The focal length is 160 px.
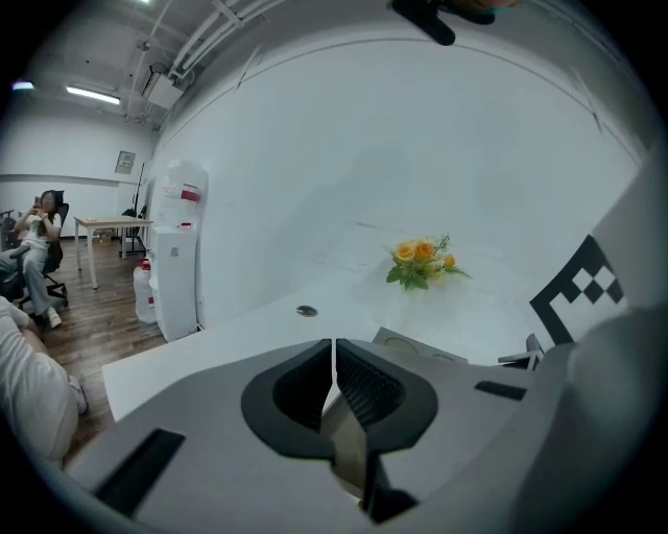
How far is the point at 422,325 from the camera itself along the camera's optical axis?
0.441m

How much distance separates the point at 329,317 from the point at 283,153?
26.43 inches

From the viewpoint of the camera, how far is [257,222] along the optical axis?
0.647m

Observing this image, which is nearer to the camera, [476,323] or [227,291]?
[476,323]

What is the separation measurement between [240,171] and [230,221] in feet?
0.882

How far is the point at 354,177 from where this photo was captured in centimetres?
47.6

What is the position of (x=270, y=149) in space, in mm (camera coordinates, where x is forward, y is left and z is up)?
(595, 288, 527)

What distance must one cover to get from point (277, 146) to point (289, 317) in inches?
27.80

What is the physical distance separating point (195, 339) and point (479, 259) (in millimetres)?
720

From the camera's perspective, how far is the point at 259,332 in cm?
31.8

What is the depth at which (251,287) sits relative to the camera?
0.700 metres

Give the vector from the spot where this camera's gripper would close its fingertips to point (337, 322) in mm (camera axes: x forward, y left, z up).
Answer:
(332, -2, -114)

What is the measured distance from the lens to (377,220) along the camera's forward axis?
1.526 ft

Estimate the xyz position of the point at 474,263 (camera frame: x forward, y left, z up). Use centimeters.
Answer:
(37.1, -40.7, 0.6)

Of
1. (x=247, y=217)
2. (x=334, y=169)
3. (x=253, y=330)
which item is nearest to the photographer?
(x=253, y=330)

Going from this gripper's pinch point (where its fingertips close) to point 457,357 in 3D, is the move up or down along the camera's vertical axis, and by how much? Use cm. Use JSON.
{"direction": "down", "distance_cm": 15.7}

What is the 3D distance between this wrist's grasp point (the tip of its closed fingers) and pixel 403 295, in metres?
0.331

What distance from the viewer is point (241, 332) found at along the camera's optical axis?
0.298 metres

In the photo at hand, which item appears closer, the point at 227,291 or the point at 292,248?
the point at 292,248

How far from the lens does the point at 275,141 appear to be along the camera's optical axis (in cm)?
58.5

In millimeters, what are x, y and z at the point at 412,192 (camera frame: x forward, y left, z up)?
(417, -234, 218)

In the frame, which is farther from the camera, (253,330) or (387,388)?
(253,330)

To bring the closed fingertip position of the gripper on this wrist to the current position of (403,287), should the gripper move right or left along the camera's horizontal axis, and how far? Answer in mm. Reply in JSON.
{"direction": "right", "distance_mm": 176}

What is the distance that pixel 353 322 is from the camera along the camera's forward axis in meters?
0.458

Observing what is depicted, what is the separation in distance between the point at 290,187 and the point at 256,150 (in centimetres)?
34.3

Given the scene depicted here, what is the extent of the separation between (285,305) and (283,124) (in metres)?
0.782

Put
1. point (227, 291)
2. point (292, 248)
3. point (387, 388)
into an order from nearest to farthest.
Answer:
point (387, 388), point (292, 248), point (227, 291)
